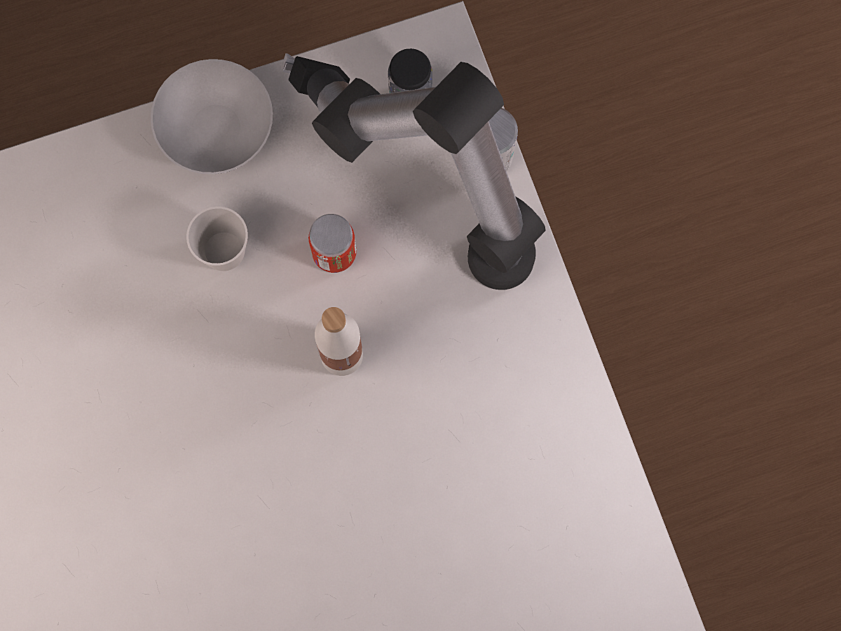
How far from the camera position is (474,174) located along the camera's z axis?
183.3 centimetres

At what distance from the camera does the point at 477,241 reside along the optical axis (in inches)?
78.65

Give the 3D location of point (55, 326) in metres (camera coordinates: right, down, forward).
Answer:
(-0.522, 0.016, 2.119)

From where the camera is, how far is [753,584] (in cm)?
282.5

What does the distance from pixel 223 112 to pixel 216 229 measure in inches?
7.25

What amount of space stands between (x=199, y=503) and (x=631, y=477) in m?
0.604

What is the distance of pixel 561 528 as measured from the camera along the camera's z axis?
2.057 m

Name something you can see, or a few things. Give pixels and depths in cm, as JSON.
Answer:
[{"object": "bowl", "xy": [212, 116], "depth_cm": 218.8}, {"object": "bottle", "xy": [338, 342], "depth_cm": 194.2}]

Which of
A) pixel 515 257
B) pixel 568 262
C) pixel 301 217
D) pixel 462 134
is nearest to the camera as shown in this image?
pixel 462 134

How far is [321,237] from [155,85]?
1.138m

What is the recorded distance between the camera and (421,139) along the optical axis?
2.186 meters

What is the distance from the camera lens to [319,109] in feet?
6.398

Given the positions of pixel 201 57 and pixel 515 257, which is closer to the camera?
pixel 515 257

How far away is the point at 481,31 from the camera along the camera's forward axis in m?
3.081

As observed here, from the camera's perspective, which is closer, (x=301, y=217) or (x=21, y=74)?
(x=301, y=217)

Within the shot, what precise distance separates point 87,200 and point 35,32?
1.052m

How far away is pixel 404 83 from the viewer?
2.060 m

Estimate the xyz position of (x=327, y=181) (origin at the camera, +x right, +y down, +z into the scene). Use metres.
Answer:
(-0.136, -0.196, 2.171)
